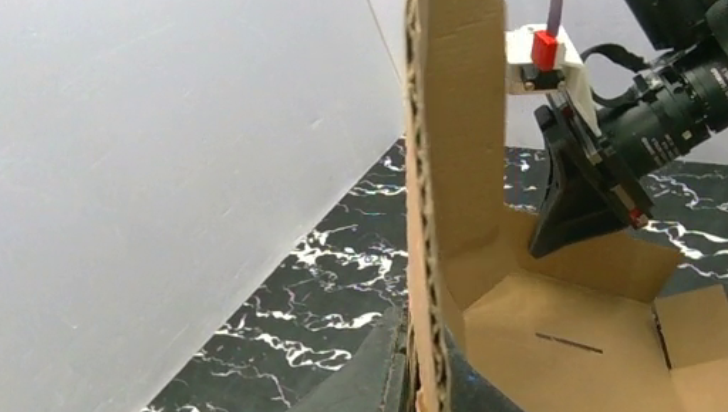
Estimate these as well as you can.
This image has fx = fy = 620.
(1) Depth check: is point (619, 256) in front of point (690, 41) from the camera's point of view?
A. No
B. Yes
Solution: A.
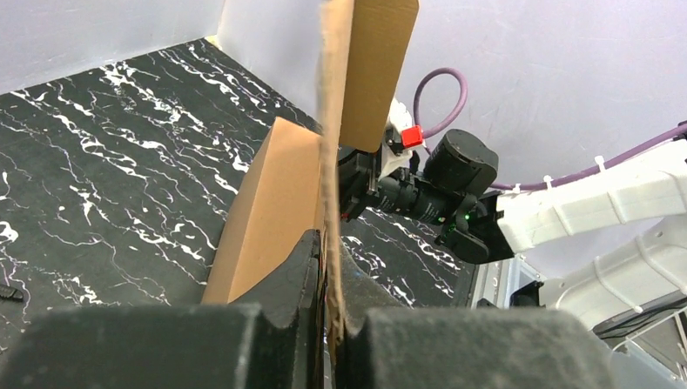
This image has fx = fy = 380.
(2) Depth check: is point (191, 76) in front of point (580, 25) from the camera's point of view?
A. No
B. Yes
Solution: A.
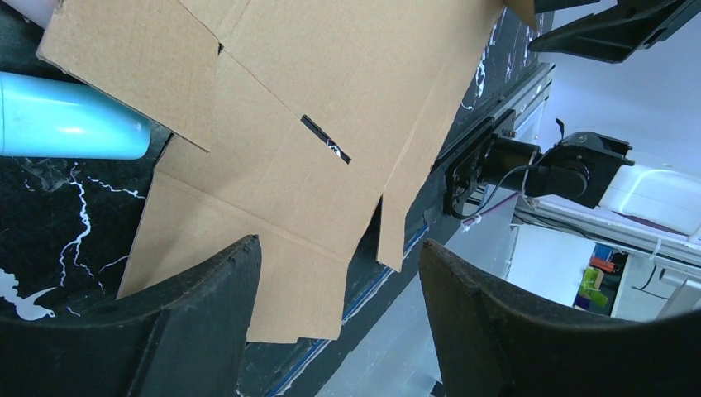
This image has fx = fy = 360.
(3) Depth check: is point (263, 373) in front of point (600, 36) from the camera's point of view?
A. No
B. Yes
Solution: B.
